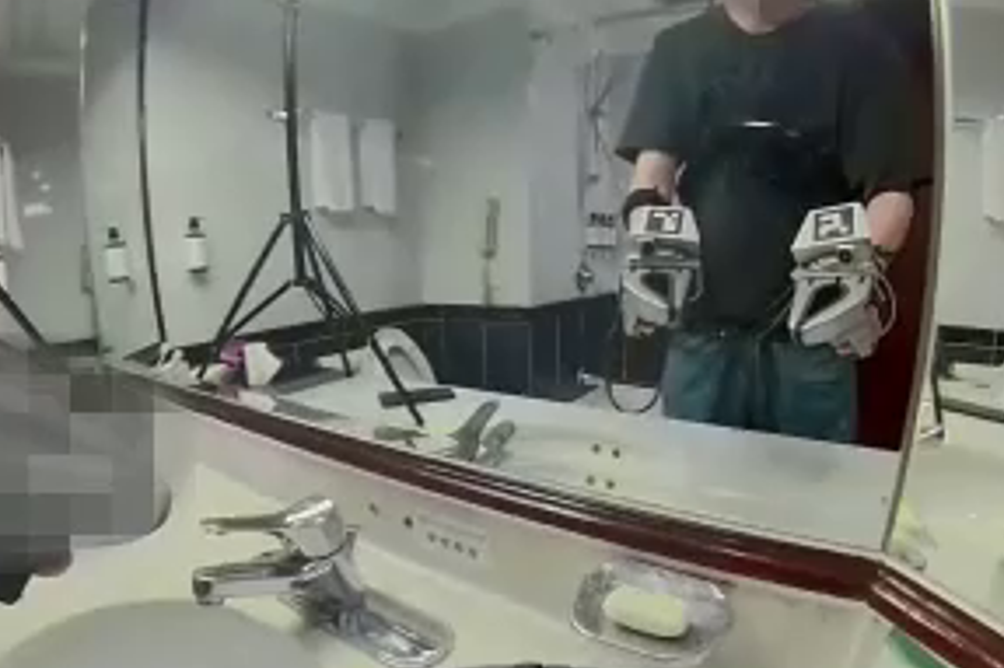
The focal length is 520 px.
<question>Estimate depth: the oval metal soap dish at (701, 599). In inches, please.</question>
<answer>~13.7 inches</answer>
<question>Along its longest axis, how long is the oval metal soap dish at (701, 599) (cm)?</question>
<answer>~10.8 centimetres</answer>
